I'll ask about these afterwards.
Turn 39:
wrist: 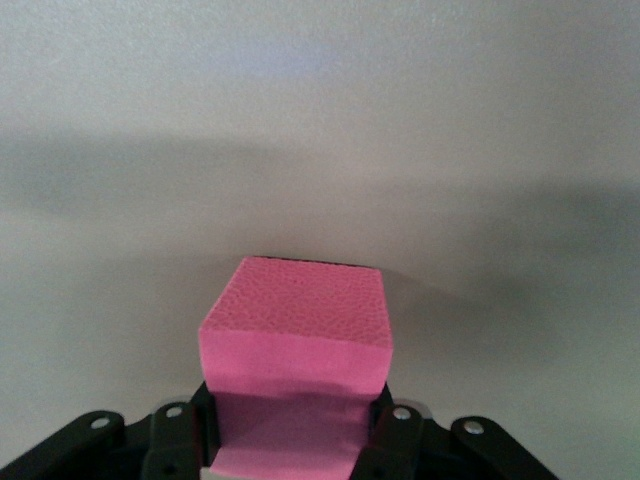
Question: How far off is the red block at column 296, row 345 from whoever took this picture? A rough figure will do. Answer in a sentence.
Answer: The distance from the camera to the red block at column 296, row 345 is 11 centimeters.

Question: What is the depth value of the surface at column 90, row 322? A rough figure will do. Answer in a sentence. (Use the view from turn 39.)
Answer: The camera is separated from the surface at column 90, row 322 by 19 centimeters.

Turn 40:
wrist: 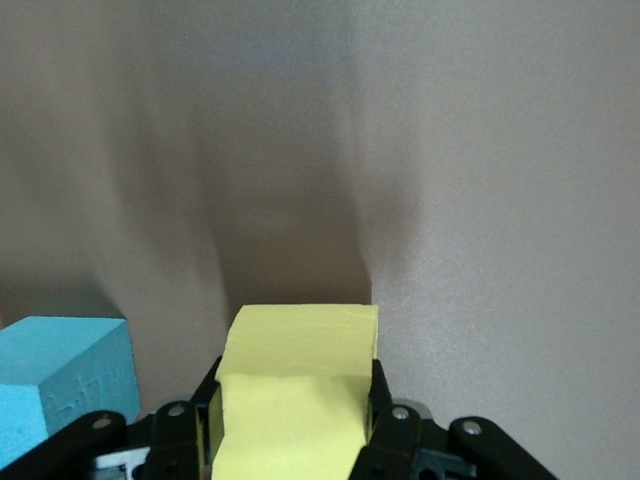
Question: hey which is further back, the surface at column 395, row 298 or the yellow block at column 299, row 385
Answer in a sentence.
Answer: Between the surface at column 395, row 298 and the yellow block at column 299, row 385, the more distant from the lens is the surface at column 395, row 298.

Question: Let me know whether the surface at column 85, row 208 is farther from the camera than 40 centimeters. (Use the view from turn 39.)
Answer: no

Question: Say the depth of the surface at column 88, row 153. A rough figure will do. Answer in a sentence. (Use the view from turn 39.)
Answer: In camera coordinates, the surface at column 88, row 153 has a depth of 16 centimeters.

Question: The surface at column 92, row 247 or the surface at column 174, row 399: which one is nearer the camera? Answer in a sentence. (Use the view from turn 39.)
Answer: Of the surface at column 174, row 399 and the surface at column 92, row 247, the one nearer the lens is the surface at column 92, row 247.

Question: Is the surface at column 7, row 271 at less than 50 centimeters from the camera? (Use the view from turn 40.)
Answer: yes

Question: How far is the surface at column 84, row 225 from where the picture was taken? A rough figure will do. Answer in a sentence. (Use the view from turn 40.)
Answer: The range from the camera to the surface at column 84, row 225 is 20 centimeters.

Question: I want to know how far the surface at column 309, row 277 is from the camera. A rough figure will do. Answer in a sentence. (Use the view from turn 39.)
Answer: The distance from the camera to the surface at column 309, row 277 is 15 centimeters.

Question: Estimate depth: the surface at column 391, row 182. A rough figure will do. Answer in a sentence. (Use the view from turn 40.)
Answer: The distance from the camera to the surface at column 391, row 182 is 18 centimeters.

